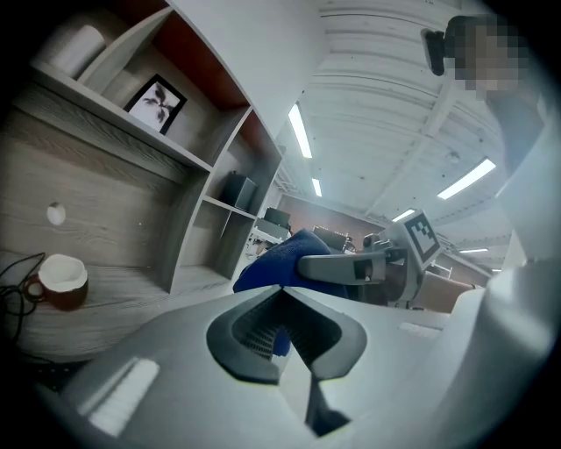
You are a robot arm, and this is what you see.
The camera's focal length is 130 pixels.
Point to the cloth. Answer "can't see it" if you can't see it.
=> 268,258
